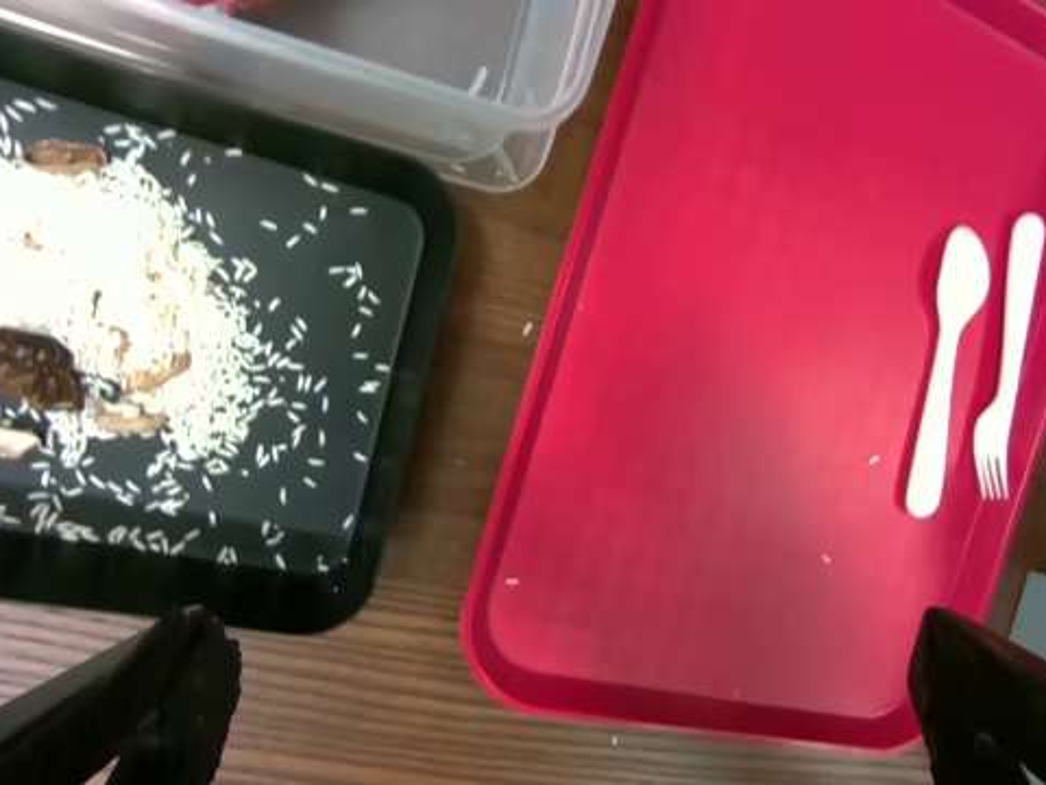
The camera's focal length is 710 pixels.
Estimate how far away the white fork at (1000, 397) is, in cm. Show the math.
Actual span ~ 15.9 cm
Endpoints: (986, 498), (1027, 215)
Span in the image = sqrt((1027 - 986)**2 + (498 - 215)**2) = 286 px
Distance from the camera = focal length * actual span / span in the image = 710 * 15.9 / 286 = 39.5 cm
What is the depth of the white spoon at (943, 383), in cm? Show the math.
Actual span ~ 15.6 cm
Endpoints: (917, 515), (973, 233)
Span in the image = sqrt((973 - 917)**2 + (515 - 233)**2) = 288 px
Distance from the camera = focal length * actual span / span in the image = 710 * 15.6 / 288 = 38.5 cm
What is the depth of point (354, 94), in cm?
23.0
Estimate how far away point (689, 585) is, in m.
0.36
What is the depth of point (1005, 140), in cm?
38.2
